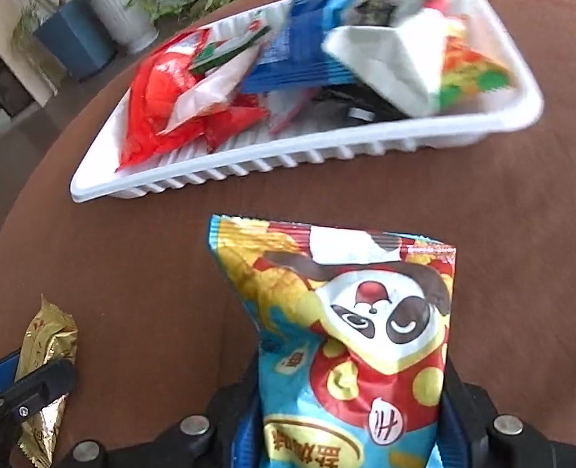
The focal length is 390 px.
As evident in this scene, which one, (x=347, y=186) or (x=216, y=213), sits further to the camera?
(x=216, y=213)

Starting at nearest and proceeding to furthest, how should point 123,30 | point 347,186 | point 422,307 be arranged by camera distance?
point 422,307 → point 347,186 → point 123,30

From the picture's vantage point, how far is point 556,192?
0.421 feet

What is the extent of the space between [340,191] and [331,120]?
0.048 metres

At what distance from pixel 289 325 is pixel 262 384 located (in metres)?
0.018

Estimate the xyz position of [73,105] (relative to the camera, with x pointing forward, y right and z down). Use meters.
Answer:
(1.990, -1.341, -0.784)

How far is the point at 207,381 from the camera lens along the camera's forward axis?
14.5 centimetres

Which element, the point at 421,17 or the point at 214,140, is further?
the point at 214,140

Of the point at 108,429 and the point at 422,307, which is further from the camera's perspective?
the point at 108,429

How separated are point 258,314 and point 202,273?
0.096 metres

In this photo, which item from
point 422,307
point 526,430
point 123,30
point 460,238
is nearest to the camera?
point 526,430

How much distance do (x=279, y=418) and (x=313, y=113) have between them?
166 mm

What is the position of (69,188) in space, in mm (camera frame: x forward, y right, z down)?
(296, -194, -41)

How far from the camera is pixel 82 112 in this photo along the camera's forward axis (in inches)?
15.53

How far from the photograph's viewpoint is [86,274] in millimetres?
218

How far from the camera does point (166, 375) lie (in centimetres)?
15.4

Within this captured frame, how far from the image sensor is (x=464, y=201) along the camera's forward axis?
144mm

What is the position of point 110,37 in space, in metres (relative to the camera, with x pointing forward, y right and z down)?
(2.016, -1.173, -1.237)

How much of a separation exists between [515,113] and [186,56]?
0.713 ft

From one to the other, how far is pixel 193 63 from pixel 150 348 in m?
0.190

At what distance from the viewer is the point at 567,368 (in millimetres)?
94

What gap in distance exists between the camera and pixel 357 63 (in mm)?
149

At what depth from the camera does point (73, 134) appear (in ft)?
1.208
